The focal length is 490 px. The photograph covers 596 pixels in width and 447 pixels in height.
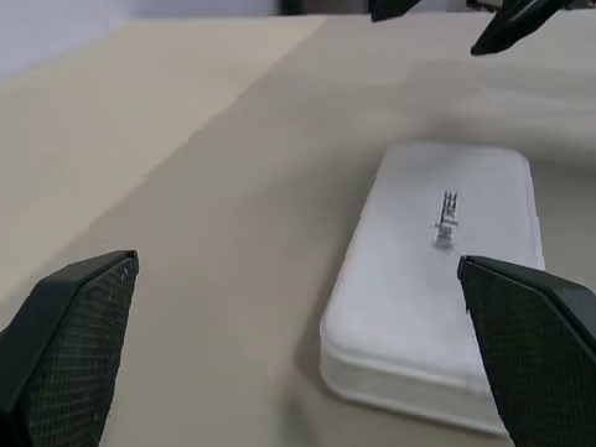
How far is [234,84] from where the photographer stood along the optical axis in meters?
0.535

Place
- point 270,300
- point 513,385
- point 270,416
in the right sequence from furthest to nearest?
point 270,300
point 270,416
point 513,385

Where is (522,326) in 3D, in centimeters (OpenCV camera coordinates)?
(3.7, 1.7, 8.1)

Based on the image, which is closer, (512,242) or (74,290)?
(74,290)

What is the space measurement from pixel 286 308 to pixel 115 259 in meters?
0.145

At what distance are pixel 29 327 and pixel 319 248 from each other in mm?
209

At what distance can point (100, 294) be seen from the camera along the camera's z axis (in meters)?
0.079

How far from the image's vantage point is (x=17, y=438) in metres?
0.054

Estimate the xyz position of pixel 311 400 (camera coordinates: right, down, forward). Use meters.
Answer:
(0.005, 0.068, 0.186)

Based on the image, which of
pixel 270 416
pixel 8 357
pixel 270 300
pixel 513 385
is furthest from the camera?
pixel 270 300

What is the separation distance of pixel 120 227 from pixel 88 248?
0.083 feet

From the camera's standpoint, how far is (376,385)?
17.8cm

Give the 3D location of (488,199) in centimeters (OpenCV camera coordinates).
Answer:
(9.5, -1.2, 25.1)

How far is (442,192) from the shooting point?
0.259 m

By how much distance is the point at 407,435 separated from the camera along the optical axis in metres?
0.171

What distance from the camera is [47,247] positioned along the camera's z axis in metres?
0.301

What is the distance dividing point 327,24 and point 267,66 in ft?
0.685

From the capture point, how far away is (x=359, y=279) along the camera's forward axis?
206mm

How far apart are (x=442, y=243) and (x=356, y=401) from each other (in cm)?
8.3

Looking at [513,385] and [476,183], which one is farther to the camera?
[476,183]

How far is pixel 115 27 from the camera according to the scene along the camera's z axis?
2.766 feet

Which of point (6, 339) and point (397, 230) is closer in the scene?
point (6, 339)

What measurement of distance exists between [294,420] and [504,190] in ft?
0.527
